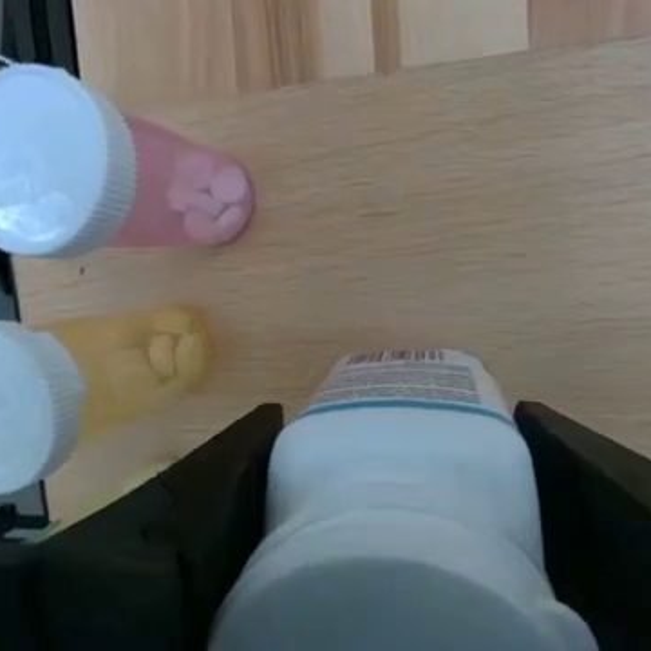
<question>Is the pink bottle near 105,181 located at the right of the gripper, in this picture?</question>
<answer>Nope.</answer>
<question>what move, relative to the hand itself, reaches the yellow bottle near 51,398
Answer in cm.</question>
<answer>5.4 centimeters to the left, 1.6 centimeters up, 1.8 centimeters back.</answer>
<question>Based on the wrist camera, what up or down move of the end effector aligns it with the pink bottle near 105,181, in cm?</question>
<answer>4.7 centimeters up.</answer>
